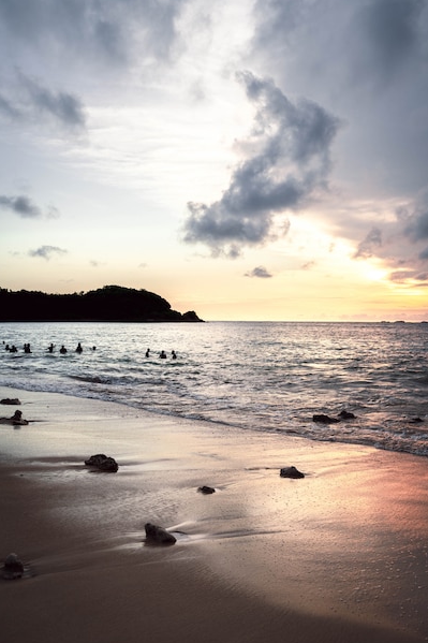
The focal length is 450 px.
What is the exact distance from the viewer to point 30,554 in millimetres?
3783

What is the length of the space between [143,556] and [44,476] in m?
2.88

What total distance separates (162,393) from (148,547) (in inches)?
546

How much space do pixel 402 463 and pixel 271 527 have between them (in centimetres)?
435

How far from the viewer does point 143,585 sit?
3.32m

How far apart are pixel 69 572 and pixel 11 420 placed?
7049 millimetres

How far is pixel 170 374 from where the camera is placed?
2564 cm

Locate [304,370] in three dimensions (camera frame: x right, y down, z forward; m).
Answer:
(5.71, 3.16, 28.46)

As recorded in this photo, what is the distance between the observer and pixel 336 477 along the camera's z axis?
266 inches

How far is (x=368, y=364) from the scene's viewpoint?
113 feet

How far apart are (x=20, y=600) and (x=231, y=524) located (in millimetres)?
2235

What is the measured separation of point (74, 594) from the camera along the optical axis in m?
3.16

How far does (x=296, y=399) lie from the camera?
16721mm

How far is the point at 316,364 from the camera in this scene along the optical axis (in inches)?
1332

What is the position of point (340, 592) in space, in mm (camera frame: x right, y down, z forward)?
(941, 2014, 3330)

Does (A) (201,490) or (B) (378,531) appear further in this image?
(A) (201,490)

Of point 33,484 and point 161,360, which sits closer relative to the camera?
point 33,484

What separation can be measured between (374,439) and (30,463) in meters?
7.26

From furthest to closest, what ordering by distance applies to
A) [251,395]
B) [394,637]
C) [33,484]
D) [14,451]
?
[251,395], [14,451], [33,484], [394,637]

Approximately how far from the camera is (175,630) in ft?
9.08

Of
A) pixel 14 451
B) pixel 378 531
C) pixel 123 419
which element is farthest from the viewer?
pixel 123 419

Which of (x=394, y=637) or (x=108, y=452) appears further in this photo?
(x=108, y=452)

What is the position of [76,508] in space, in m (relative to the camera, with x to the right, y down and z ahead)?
(-1.52, 2.07, 4.96)
